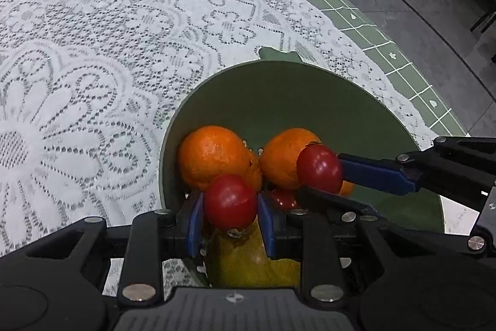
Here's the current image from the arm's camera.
> How wide should I open the fingers to get around the red cherry tomato at (319, 168)?
Options: 0.045 metres | 0.028 metres | 0.071 metres
0.028 metres
> Work out which of the green bowl and the red cherry tomato at (319, 168) is closer to the camera.
Options: the green bowl | the red cherry tomato
the red cherry tomato
